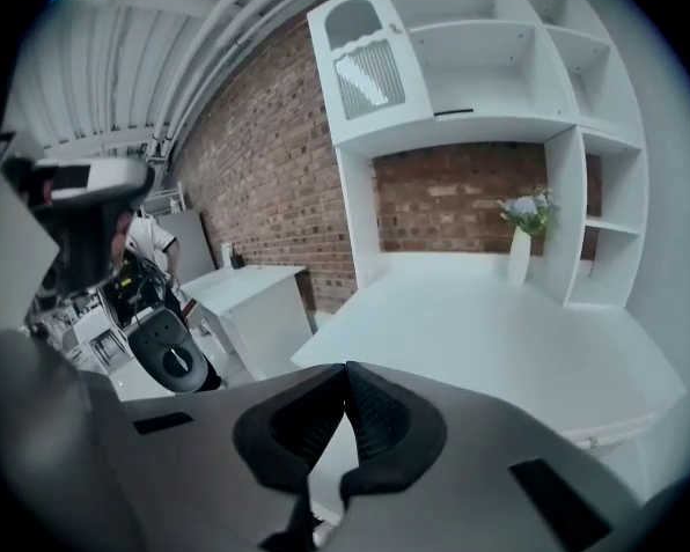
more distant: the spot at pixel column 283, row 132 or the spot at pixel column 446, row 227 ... the spot at pixel column 283, row 132
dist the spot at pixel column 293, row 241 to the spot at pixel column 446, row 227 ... 91.2 centimeters
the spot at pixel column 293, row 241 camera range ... 113.9 centimeters
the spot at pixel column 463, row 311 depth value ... 42.6 centimeters
